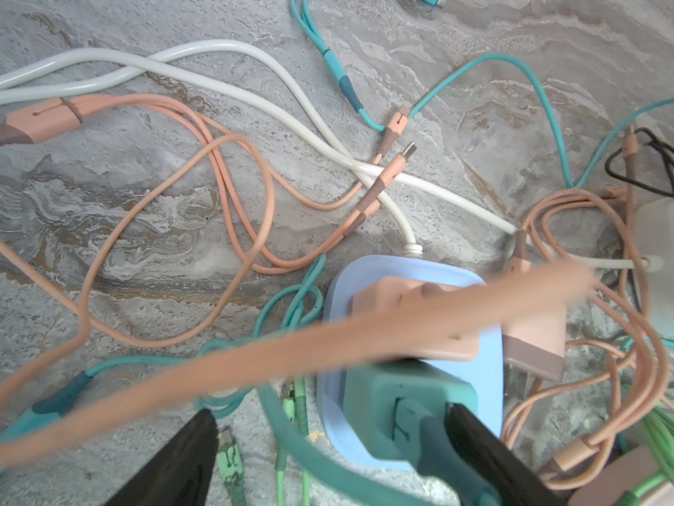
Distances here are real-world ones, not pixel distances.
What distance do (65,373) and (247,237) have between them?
11.1cm

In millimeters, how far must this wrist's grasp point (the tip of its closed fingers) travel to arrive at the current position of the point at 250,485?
92

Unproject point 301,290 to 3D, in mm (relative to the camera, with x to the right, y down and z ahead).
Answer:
(-21, 21, 167)

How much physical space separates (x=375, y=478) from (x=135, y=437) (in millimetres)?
130

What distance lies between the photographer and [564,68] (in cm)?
25.3

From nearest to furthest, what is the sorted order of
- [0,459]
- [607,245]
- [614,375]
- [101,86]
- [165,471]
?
[165,471]
[0,459]
[101,86]
[614,375]
[607,245]

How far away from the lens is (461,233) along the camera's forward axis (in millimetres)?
201

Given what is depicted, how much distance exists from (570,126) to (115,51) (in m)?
0.337

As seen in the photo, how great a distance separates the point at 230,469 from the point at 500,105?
0.296 m

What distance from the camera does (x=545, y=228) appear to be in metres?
0.206

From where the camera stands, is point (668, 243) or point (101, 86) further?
point (668, 243)

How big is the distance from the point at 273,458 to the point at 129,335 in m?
0.099

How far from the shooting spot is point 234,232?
16.9cm

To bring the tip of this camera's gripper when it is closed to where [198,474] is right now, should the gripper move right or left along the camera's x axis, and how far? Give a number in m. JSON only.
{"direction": "left", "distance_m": 0.037}

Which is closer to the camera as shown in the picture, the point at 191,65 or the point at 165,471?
the point at 165,471

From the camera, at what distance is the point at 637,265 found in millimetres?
213

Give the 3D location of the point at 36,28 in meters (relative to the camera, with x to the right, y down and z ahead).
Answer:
(-0.183, -0.128, 0.172)

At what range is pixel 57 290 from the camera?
0.146 meters

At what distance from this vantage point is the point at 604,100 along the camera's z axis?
0.835ft

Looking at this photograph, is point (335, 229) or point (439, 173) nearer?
point (335, 229)

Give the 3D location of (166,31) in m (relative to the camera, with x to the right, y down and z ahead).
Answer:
(-0.113, -0.137, 0.188)

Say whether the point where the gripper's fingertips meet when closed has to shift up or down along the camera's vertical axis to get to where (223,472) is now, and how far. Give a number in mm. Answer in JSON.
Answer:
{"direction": "down", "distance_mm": 53}

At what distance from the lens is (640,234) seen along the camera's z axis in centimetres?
21.8

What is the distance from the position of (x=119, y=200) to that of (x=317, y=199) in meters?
0.115

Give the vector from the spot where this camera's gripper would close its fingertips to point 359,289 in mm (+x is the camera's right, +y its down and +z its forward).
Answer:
(14, -36, 50)

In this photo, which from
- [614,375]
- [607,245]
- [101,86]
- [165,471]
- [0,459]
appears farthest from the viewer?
[607,245]

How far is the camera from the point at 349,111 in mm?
202
